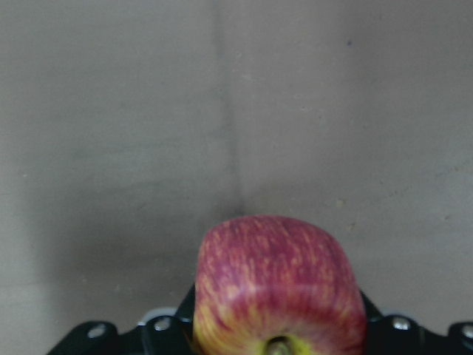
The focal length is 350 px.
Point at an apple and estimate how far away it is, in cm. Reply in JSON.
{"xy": [278, 292], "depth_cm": 10.4}
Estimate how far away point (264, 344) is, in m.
0.109
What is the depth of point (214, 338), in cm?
10.6
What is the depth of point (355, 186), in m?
0.184
